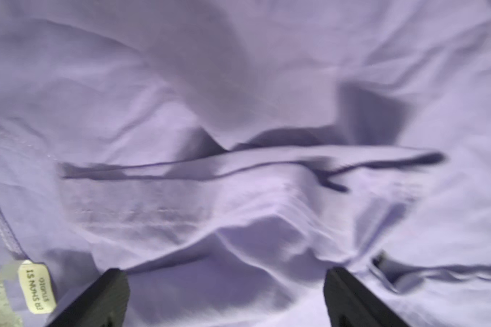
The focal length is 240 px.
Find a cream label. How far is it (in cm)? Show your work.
Location: (37, 287)
Opposite edges: (21, 290), (52, 284)
Apparent size = √((52 - 21)² + (290 - 284)²) = 32 px
Actual size ≈ 2.0 cm
Distance from the camera = focal length × actual size / apparent size = 240 × 2.0 / 32 = 15.0 cm
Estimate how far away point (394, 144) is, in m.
0.133
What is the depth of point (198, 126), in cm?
12.4
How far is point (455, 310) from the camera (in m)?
0.196
